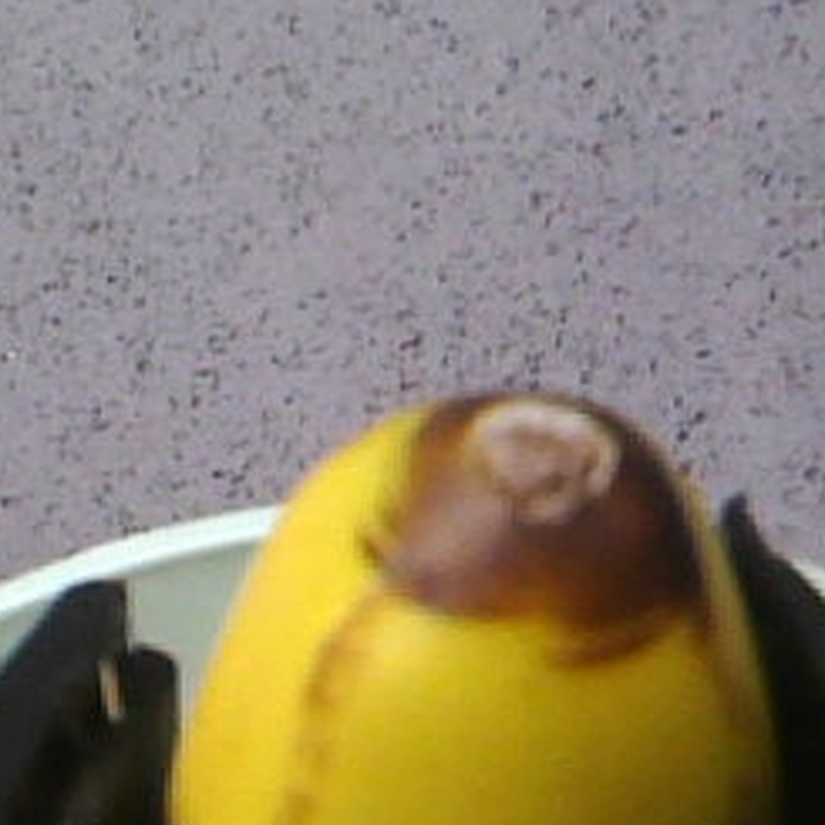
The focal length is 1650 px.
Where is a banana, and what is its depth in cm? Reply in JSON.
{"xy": [473, 772], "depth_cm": 8.0}
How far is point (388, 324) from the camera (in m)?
0.299
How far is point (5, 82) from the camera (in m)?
0.365
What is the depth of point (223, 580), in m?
0.166
